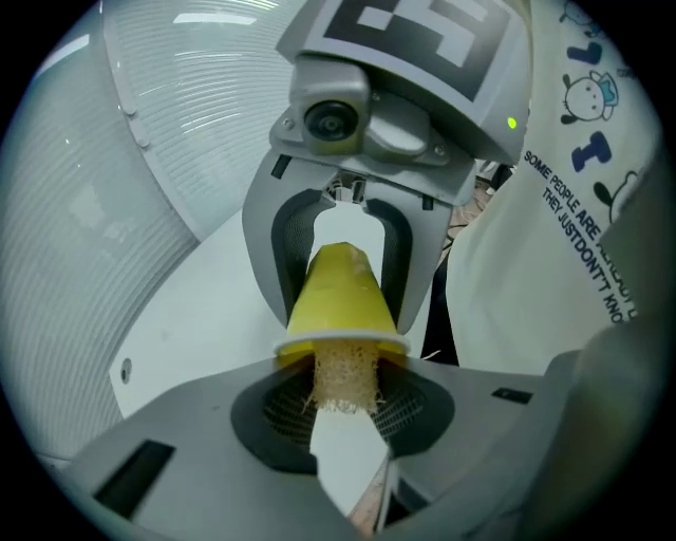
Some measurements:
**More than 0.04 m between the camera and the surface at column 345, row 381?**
yes

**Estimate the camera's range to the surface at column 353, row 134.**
0.062 m

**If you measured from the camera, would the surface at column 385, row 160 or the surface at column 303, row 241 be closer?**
the surface at column 385, row 160

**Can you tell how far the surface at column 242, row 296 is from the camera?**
0.266 m

